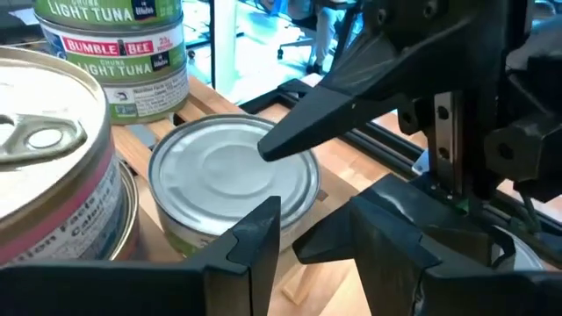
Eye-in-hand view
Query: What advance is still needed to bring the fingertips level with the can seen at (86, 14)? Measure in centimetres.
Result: Estimated 9.5 centimetres.
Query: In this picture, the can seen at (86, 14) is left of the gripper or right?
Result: left
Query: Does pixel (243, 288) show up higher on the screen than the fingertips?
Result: No.
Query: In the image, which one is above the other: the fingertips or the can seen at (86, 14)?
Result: In the image, the can seen at (86, 14) is above the fingertips.
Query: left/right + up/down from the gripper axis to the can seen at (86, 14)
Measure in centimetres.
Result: It's 13.1 centimetres to the left and 8.1 centimetres up in the gripper's frame.
